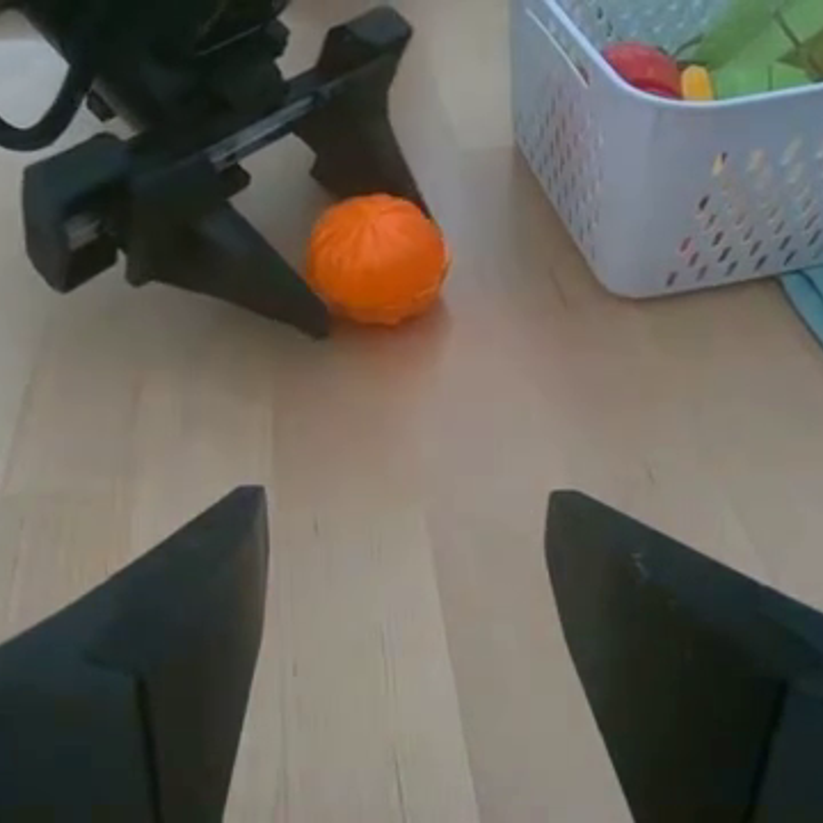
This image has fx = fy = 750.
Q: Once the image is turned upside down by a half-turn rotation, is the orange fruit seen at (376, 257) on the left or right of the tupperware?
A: right
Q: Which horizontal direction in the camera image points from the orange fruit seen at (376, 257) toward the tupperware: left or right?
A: right
